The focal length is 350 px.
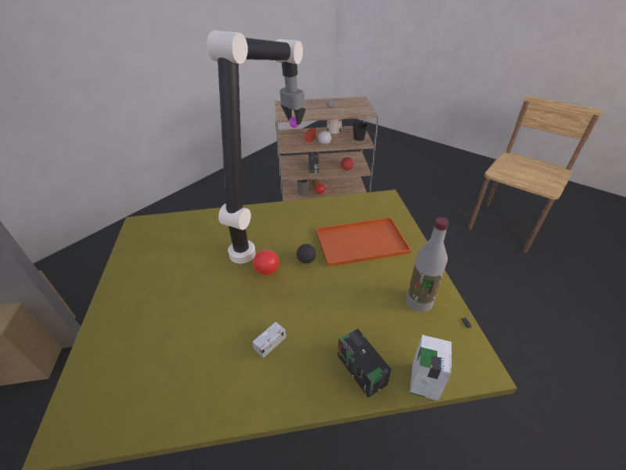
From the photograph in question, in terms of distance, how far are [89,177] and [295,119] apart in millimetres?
1859

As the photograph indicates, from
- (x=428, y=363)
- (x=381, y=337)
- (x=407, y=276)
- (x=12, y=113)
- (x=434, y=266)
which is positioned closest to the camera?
(x=428, y=363)

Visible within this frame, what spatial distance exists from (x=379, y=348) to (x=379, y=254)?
0.339m

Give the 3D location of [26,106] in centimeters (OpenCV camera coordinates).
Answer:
(-163.2, -73.5, 199.0)

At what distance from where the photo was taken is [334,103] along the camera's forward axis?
2.017 m

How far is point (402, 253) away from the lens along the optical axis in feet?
3.846

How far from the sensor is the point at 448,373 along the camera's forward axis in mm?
725

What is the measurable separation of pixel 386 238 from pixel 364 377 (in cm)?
56.3

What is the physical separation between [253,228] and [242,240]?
0.183 metres

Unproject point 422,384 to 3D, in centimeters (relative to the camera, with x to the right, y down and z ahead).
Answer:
(24.6, 33.3, 78.0)

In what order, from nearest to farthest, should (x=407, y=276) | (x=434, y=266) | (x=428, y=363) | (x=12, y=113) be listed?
(x=428, y=363), (x=434, y=266), (x=407, y=276), (x=12, y=113)

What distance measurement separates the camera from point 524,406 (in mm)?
1593

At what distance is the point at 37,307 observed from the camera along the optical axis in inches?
64.54

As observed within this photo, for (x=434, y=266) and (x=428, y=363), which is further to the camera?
(x=434, y=266)

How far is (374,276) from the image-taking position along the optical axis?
1.102m

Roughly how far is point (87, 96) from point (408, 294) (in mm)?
2328

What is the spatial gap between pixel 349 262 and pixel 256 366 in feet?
1.460

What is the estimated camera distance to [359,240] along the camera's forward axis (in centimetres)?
122.9

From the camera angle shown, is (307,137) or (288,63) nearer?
(288,63)

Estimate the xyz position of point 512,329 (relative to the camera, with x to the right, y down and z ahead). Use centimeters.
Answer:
(109.1, 51.5, 190.3)

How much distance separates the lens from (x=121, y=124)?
2427 mm

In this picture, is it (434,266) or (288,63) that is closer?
(434,266)

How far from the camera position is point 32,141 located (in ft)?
6.812
